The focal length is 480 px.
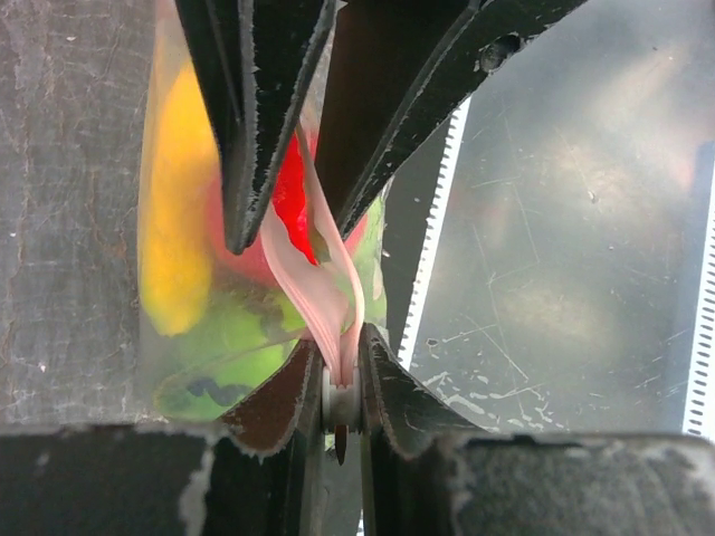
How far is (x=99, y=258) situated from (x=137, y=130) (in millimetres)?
112

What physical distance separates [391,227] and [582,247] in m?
0.22

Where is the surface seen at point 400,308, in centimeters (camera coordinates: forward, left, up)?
(45.1, -4.0, -3.8)

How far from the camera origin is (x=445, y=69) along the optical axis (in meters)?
0.10

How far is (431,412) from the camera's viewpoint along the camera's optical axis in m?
0.08

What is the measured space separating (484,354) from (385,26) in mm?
402

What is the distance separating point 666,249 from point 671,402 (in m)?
0.17

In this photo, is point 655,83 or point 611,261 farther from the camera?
point 655,83

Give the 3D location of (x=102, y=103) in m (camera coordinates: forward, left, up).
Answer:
(0.395, 0.212, 0.137)

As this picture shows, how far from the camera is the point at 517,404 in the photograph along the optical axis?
0.48 metres

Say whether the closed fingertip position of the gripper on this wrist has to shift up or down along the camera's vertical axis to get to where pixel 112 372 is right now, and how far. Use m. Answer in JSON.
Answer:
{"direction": "down", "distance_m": 0.063}

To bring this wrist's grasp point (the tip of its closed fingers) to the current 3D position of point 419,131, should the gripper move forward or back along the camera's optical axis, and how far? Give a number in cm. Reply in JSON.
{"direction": "back", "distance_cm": 3.2}

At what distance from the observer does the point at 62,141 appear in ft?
1.25

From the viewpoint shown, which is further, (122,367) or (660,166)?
(660,166)

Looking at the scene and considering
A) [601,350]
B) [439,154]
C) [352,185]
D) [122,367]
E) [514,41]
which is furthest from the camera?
[601,350]

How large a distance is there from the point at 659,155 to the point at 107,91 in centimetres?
59.3

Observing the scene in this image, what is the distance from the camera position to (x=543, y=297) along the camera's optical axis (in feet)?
1.64

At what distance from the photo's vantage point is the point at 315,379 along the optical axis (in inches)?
4.01

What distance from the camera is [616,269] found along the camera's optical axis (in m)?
0.53

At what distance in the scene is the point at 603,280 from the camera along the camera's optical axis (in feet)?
1.73

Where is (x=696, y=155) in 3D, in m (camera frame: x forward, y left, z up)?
(0.592, -0.414, 0.137)

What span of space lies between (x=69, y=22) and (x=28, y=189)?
0.14 meters

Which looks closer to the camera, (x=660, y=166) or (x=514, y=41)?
(x=514, y=41)

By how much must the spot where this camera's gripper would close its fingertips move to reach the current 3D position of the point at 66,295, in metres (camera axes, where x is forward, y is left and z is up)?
(0.222, 0.223, -0.002)

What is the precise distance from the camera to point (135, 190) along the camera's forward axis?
39.5 cm

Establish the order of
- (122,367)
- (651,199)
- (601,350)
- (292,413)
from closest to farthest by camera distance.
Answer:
(292,413) → (122,367) → (601,350) → (651,199)

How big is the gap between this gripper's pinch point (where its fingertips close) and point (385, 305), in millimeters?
298
